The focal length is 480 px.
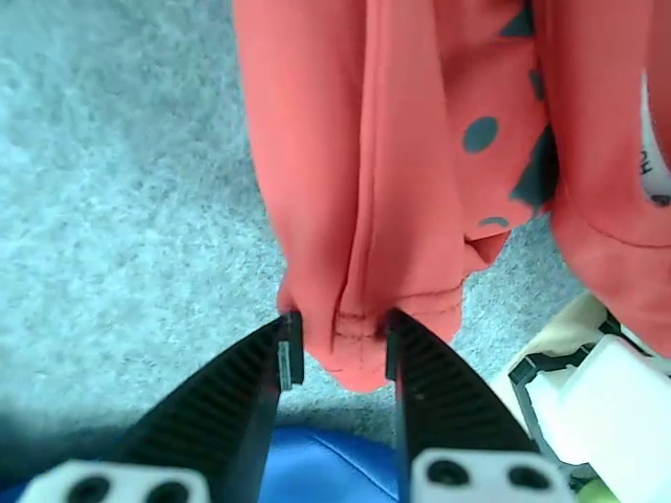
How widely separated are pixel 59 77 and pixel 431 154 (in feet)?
0.30

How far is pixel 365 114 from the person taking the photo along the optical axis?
10.3cm

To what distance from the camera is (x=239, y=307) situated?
0.16 metres

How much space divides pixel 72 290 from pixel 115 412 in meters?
0.05

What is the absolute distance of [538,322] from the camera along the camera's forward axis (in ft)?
0.63

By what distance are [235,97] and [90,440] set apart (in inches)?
5.25

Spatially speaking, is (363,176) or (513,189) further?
(513,189)

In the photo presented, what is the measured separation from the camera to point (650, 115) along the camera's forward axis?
0.12 m

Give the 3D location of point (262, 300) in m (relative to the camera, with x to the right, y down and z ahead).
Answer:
(-0.021, 0.018, 0.159)

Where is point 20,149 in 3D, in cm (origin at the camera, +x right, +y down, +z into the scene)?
(-7.7, -2.5, 12.1)

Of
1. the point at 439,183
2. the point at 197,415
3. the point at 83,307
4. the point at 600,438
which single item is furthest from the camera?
the point at 600,438

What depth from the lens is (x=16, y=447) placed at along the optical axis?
6.58 inches

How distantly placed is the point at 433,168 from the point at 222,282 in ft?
0.25

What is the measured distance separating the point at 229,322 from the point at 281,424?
57 millimetres

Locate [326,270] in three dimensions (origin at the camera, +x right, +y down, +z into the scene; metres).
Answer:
(0.000, 0.006, 0.123)

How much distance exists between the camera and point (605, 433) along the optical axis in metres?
0.18

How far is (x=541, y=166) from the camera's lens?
0.14 meters

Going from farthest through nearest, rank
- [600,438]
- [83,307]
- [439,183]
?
[600,438]
[83,307]
[439,183]

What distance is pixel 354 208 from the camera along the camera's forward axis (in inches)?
4.51

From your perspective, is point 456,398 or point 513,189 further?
point 513,189

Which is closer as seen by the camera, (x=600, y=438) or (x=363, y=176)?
(x=363, y=176)

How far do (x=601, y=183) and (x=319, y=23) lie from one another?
79 millimetres

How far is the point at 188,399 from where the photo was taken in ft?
0.31
